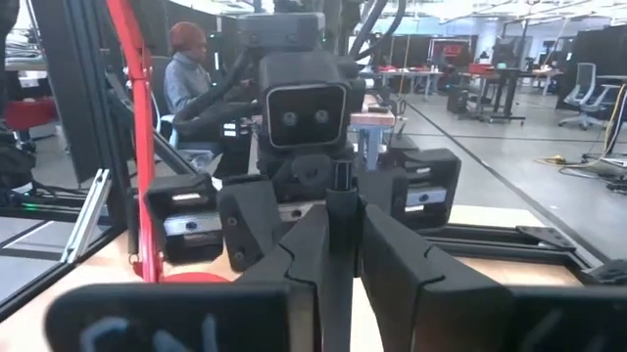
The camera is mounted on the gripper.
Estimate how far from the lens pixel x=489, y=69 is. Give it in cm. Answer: Approx. 465.5 centimeters.
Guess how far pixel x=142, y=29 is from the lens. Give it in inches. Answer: Approx. 12.4 inches.
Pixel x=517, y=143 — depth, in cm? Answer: Approx. 434.1 centimeters.
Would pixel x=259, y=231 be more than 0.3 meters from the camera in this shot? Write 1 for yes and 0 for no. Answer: 0
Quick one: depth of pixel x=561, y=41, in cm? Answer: Approx. 440.8 centimeters.
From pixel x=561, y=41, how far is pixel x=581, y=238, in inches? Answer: Approx. 138.8 inches.
